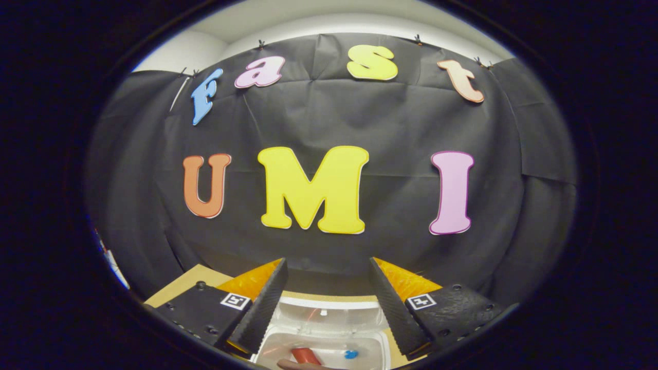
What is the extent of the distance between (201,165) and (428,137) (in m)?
0.88

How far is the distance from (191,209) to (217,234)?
0.20m

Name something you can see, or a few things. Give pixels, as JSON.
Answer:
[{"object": "bin", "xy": [381, 350]}, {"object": "lid", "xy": [324, 312]}]

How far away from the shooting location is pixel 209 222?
55.2cm

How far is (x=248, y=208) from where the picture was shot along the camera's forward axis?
1.753 ft

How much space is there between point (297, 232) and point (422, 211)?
41.1 cm

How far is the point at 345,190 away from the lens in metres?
0.49

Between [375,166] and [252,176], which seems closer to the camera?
[375,166]

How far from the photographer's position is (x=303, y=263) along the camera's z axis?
535 mm

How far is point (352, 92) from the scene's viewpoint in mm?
462

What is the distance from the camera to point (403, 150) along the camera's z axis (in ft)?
1.50

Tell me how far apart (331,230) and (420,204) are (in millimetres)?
296

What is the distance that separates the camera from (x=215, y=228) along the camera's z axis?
21.70 inches

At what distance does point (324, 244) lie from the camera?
0.52 m

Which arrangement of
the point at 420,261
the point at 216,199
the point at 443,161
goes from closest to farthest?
1. the point at 443,161
2. the point at 420,261
3. the point at 216,199

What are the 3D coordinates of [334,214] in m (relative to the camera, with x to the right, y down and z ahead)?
(0.009, 0.084, 0.505)

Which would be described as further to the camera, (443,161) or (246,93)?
(246,93)

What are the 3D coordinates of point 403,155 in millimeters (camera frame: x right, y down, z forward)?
(219, -117, 459)
